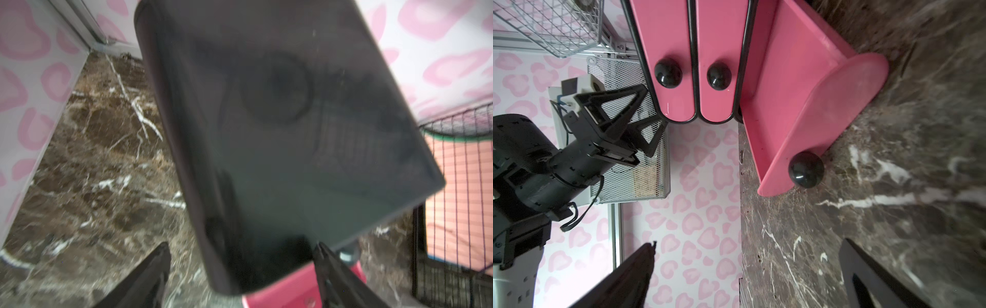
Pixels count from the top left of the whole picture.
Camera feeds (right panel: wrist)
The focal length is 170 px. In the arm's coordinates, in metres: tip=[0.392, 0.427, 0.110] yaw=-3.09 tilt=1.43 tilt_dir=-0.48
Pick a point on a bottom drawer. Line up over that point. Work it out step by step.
Bottom drawer: at (800, 79)
Going straight down, the gripper lands at: (890, 243)
Offset right in the image ≈ -0.070 m
Offset up in the image ≈ 0.130 m
Image right, in the arm's axes = (cos(yaw), sin(yaw)) = (cos(-3.09), sin(-3.09)) = (-0.999, -0.052)
Image up, in the arm's axes = (-sin(yaw), cos(yaw)) = (0.052, -0.999)
Move = offset right × image right + offset up × image up = -0.070 × (-0.999, -0.052) + 0.130 × (0.052, -0.999) = (0.077, -0.126) m
Target = tip + move = (0.392, 0.427) + (0.077, -0.126) = (0.469, 0.301) m
Distance to move = √(0.077² + (-0.126)²) = 0.148 m
Lined up before moving (within 0.02 m)? 0.148 ≥ 0.02, so no
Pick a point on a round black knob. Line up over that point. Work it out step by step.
Round black knob: at (806, 169)
Going straight down, the gripper lands at: (890, 243)
Offset right in the image ≈ -0.040 m
Offset up in the image ≈ 0.042 m
Image right, in the arm's axes = (cos(yaw), sin(yaw)) = (cos(-3.09), sin(-3.09)) = (-0.999, -0.052)
Image up, in the arm's axes = (-sin(yaw), cos(yaw)) = (0.052, -0.999)
Move = offset right × image right + offset up × image up = -0.040 × (-0.999, -0.052) + 0.042 × (0.052, -0.999) = (0.042, -0.040) m
Target = tip + move = (0.392, 0.427) + (0.042, -0.040) = (0.434, 0.387) m
Distance to move = √(0.042² + (-0.040)²) = 0.058 m
Lined up before moving (within 0.02 m)? 0.058 ≥ 0.02, so no
